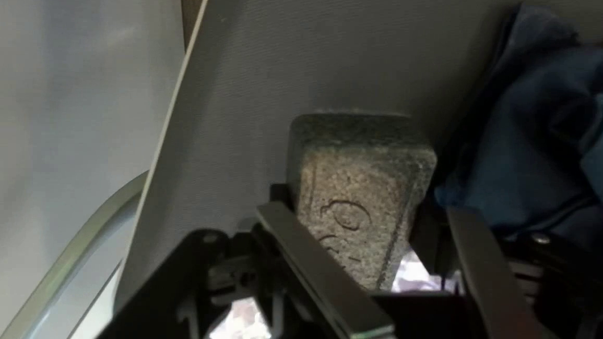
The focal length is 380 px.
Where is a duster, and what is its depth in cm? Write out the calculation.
Position in the image: (353, 198)
Endpoints: (293, 197), (417, 204)
Apparent size = √((417 − 293)² + (204 − 197)²) = 124 px
Physical size ≈ 4.7 cm
Depth = focal length × physical size ÷ apparent size = 380 × 4.7 ÷ 124 = 14.4 cm
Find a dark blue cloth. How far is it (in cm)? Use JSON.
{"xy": [541, 135], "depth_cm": 19.9}
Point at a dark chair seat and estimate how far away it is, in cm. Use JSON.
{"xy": [244, 94], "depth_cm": 23.0}
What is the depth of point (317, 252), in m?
0.101
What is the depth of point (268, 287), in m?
0.118
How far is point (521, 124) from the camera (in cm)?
19.7
